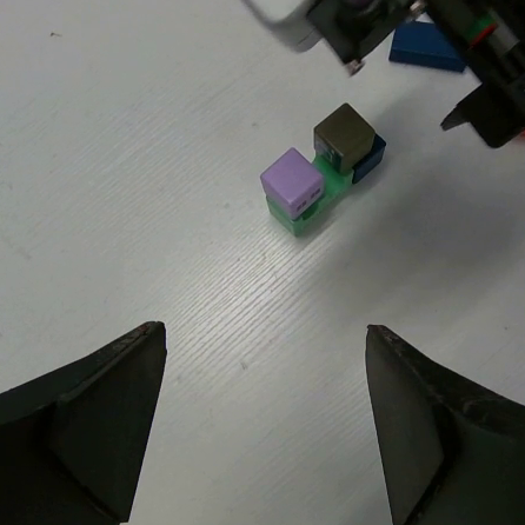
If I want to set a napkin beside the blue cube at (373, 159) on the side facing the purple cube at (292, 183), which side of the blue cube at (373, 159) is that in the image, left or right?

left

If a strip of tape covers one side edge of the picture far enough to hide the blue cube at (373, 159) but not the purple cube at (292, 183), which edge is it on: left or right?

right

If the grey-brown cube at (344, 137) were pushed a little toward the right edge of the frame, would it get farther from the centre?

yes

